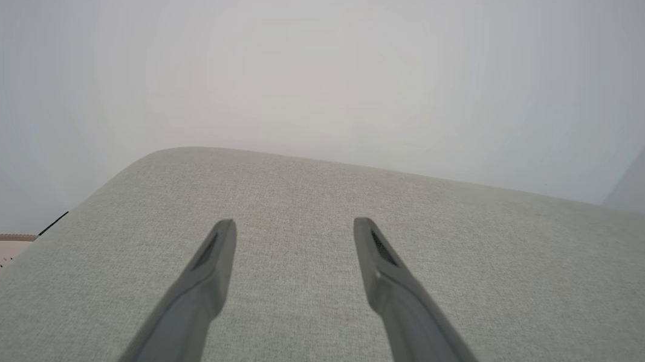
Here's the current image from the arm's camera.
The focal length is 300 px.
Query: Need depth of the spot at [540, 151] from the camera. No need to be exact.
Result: Around 67 cm.
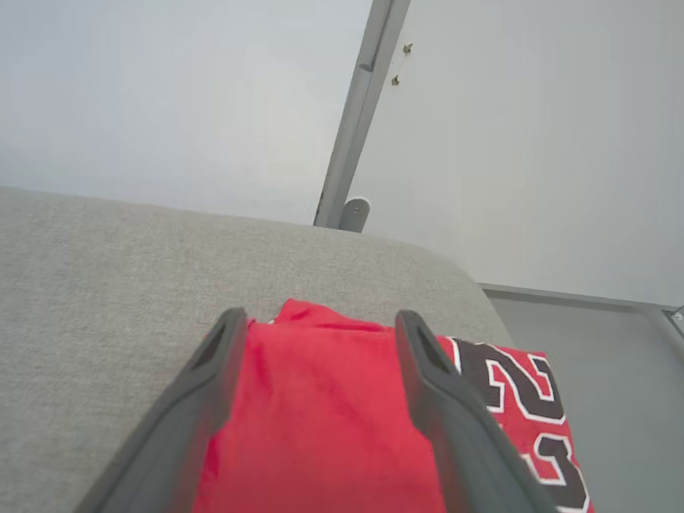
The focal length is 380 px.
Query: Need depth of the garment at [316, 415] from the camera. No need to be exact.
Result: Around 19 cm.
